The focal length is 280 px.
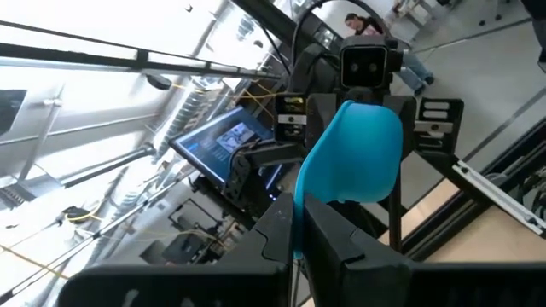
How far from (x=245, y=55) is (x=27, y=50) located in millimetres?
3326

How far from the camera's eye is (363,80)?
0.29 meters

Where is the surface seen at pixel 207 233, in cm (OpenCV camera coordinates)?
(-110.2, 125.8, 451.2)

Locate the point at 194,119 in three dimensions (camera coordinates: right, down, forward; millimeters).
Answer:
(-1368, -614, 4665)

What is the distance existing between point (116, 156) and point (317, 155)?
184.86 inches

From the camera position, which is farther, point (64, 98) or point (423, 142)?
point (64, 98)

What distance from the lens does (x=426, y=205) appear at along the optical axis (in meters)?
0.67

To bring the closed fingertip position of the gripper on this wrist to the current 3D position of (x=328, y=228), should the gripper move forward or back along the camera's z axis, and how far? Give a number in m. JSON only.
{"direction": "back", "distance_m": 0.036}

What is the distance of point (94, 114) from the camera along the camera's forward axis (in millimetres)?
3339

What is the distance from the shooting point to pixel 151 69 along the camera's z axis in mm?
2164

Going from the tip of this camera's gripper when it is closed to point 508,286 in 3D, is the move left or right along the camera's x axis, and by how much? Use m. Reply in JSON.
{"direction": "right", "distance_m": 0.021}

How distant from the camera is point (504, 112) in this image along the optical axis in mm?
2121

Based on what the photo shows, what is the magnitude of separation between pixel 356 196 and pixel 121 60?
209.5 centimetres

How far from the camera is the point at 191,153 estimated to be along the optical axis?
1.02 m

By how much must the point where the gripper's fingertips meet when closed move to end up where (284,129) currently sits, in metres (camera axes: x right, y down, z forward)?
(0.000, -0.050, 0.203)

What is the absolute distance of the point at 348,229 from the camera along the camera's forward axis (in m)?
0.07

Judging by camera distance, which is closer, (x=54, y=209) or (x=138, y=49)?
(x=138, y=49)

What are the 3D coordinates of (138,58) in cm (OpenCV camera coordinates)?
(-97.6, -69.9, 196.3)

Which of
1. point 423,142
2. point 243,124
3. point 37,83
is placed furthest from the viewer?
point 37,83

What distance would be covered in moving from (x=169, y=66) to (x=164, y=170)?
115.55 inches

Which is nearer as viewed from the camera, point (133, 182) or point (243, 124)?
point (243, 124)

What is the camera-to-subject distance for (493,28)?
319.0cm

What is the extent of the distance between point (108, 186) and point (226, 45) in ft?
9.70

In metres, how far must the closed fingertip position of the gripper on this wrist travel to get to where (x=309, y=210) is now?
0.02

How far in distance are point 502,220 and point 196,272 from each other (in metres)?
0.60

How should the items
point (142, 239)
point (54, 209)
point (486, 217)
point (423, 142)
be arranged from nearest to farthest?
point (423, 142) → point (486, 217) → point (54, 209) → point (142, 239)

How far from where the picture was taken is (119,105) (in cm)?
369.3
